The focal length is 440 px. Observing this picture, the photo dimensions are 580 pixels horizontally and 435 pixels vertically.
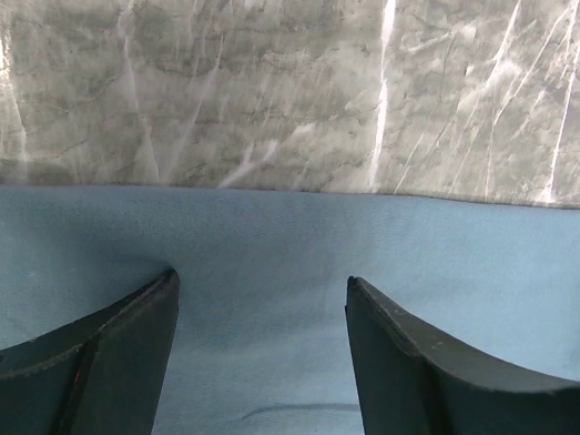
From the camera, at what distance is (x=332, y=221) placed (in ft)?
0.57

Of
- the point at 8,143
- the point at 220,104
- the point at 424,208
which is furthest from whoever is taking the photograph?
the point at 424,208

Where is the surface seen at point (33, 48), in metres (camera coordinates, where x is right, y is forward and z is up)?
(-0.069, 0.115, 0.045)

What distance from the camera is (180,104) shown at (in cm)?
13.6

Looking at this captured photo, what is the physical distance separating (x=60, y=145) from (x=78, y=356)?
0.07m

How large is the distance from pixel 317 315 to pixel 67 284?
0.10 m

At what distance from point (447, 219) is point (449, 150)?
3.2 centimetres

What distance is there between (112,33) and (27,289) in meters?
0.08

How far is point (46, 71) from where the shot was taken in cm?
11.8

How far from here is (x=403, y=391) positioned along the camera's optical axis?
82 millimetres

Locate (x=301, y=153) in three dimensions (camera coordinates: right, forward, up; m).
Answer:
(0.004, 0.159, 0.023)

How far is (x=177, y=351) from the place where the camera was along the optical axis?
0.16 metres

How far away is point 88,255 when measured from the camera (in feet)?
0.44

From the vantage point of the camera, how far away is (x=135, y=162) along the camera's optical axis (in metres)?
0.14

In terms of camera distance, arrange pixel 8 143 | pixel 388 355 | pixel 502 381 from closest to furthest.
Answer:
pixel 502 381, pixel 388 355, pixel 8 143

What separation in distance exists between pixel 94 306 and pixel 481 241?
6.95 inches

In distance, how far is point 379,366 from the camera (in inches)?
3.92

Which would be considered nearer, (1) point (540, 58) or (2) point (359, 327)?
(2) point (359, 327)

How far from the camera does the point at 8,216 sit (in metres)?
0.12

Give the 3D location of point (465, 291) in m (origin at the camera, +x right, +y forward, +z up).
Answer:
(0.089, 0.222, -0.038)

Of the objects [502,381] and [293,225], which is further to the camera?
[293,225]

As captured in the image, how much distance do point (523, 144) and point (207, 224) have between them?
0.506 feet

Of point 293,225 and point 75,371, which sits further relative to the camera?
point 293,225
